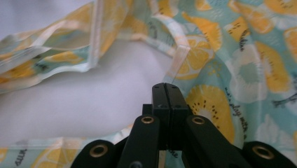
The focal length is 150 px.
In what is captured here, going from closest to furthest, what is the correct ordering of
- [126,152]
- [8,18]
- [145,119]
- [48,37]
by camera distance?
[126,152]
[145,119]
[48,37]
[8,18]

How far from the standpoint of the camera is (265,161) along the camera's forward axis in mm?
53

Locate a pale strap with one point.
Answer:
(177,59)

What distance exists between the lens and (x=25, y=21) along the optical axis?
167 millimetres

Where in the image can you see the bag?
[252, 63]

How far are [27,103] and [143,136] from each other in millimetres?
105

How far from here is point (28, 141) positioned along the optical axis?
0.321 feet

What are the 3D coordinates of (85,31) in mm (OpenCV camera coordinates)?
(-60, -51, 146)

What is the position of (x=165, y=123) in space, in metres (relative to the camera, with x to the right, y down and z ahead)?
(0.009, 0.021, 0.080)

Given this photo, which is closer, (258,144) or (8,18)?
(258,144)

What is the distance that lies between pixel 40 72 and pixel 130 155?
12.3cm

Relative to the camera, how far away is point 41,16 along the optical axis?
0.170m

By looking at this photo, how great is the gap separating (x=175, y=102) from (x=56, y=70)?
0.099m

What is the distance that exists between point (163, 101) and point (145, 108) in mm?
13

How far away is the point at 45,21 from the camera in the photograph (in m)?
0.166

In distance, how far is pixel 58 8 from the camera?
0.576ft

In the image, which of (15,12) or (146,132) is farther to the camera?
(15,12)

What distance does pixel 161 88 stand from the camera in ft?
0.350

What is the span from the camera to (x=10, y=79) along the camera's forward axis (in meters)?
0.117
